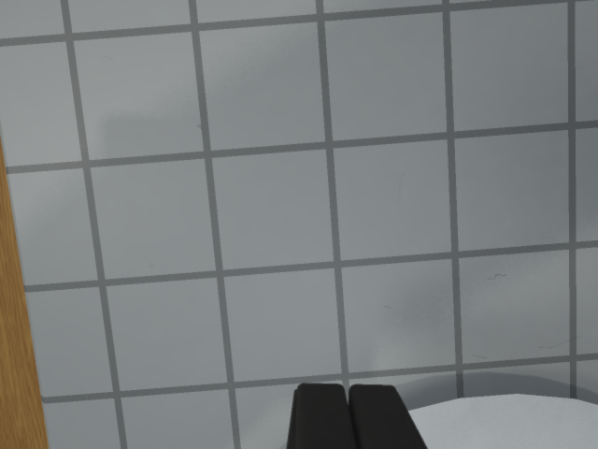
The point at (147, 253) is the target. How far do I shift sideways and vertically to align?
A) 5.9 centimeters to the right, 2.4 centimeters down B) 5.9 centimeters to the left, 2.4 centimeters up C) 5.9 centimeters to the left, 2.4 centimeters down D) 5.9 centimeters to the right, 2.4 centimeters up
B) 5.9 centimeters to the left, 2.4 centimeters up
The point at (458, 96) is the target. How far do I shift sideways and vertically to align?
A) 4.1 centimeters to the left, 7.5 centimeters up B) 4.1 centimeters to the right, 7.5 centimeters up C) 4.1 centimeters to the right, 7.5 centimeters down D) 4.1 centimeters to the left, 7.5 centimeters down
B) 4.1 centimeters to the right, 7.5 centimeters up
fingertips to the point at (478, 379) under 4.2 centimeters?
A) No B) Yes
A) No
